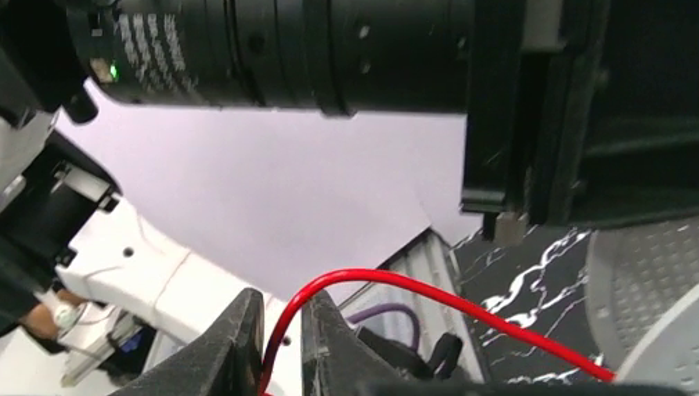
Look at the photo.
**Question:** Would the spot at pixel (392, 267) be more than 57 cm from the camera in this shot? Reply YES or NO.
**Answer:** YES

**Question:** Distance from camera to the spot at pixel (183, 380): does it exceed 4 cm? Reply YES or NO.
**Answer:** YES

**Question:** Is the spot at pixel (684, 82) less than 6 cm out from the lens? Reply YES or NO.
**Answer:** NO

**Question:** Work out how far the spot at pixel (133, 182) is from the camera's viewpoint. Give it in cm. Just the number.
**Answer:** 66.2

